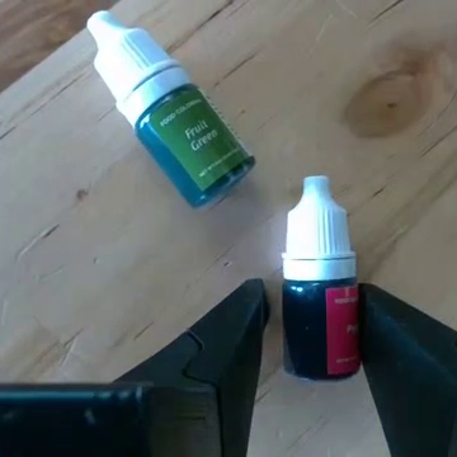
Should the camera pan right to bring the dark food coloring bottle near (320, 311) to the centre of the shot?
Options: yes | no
yes
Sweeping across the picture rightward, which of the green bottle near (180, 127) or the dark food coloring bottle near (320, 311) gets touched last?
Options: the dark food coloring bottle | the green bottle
the dark food coloring bottle
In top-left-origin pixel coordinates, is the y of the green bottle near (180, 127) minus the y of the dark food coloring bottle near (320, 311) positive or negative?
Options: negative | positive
negative
